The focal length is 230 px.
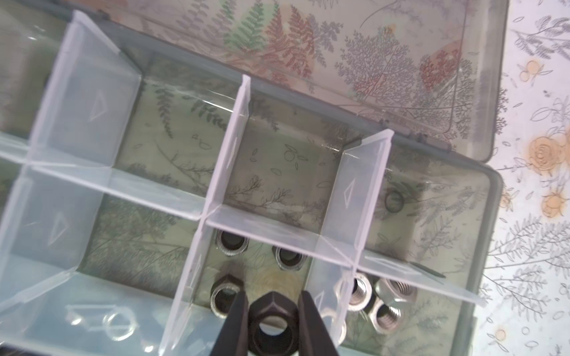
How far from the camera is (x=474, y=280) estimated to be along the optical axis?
0.418 ft

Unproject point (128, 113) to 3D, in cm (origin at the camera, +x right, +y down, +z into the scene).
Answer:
(-10.2, -3.9, 14.1)

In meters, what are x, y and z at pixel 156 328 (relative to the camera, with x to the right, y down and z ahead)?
(-0.069, 0.075, 0.115)

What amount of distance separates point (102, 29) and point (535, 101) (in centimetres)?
30.8

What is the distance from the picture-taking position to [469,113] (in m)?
0.186

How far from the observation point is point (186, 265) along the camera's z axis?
0.313 ft

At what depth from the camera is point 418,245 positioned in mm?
171

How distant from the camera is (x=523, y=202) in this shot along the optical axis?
193 mm

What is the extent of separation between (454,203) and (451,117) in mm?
70

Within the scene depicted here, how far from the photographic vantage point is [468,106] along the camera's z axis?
7.33 inches

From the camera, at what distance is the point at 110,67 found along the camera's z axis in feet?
0.378

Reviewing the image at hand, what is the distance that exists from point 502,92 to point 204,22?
0.240 metres

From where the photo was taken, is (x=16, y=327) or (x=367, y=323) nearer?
(x=16, y=327)

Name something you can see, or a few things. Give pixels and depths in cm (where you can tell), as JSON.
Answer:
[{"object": "pale divider", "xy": [353, 204], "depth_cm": 12.5}, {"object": "lid", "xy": [408, 34], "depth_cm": 17.9}, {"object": "black hex nut", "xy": [271, 329]}, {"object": "organiser box", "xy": [452, 223], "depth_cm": 14.9}]

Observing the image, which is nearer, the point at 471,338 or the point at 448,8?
the point at 471,338

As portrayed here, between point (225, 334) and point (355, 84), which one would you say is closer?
point (225, 334)

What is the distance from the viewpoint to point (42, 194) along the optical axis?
0.316 feet

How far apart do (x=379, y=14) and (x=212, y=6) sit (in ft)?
0.409
